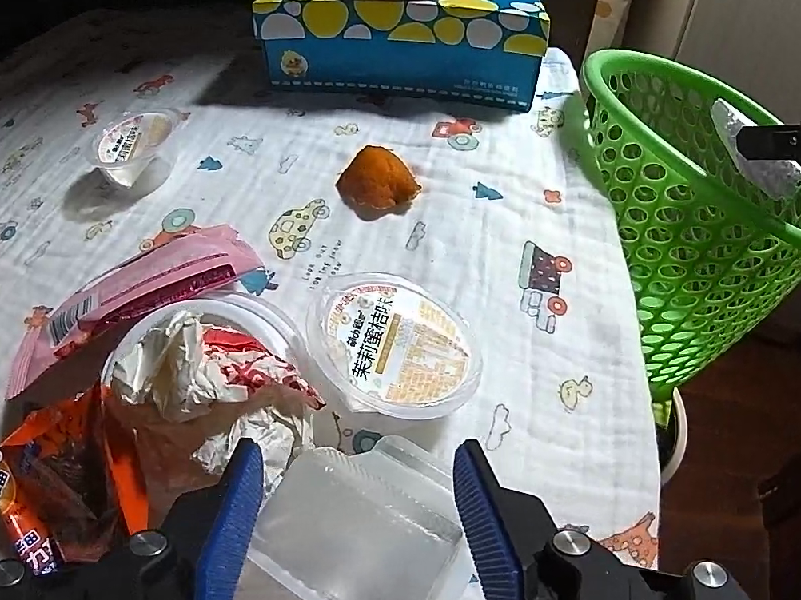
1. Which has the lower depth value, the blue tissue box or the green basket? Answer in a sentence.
The green basket sits closer.
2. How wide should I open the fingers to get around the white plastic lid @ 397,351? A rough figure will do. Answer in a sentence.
That'd be about 7cm.
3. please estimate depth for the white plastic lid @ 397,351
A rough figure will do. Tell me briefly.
About 19cm from the camera.
